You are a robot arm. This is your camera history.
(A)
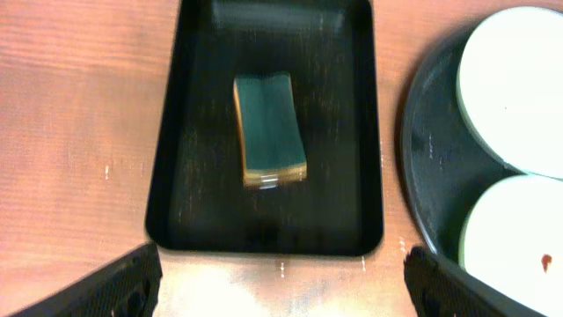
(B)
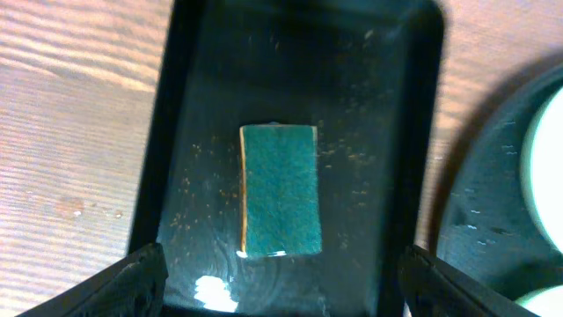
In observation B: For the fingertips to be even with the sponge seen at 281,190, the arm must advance 4 inches.
